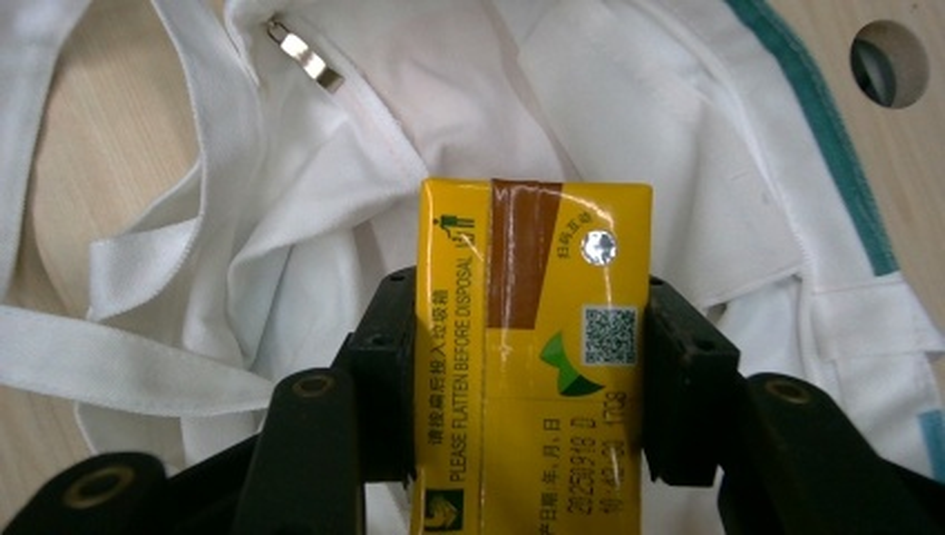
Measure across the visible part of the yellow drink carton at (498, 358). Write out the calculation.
Physical size ≈ 3.2 cm
Edges: (415, 356), (640, 363)
Size in the image = √((640 − 415)² + (363 − 356)²) = 225 px
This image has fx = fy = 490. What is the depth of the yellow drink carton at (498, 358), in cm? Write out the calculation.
Distance = focal length × physical size ÷ size in the image = 490 × 3.2 ÷ 225 = 7.0 cm
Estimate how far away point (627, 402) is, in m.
0.070
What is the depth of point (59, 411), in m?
0.190
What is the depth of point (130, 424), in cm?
16.1
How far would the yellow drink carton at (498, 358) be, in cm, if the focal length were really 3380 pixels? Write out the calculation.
Distance = focal length × physical size ÷ size in the image = 3380 × 3.2 ÷ 225 = 48.1 cm
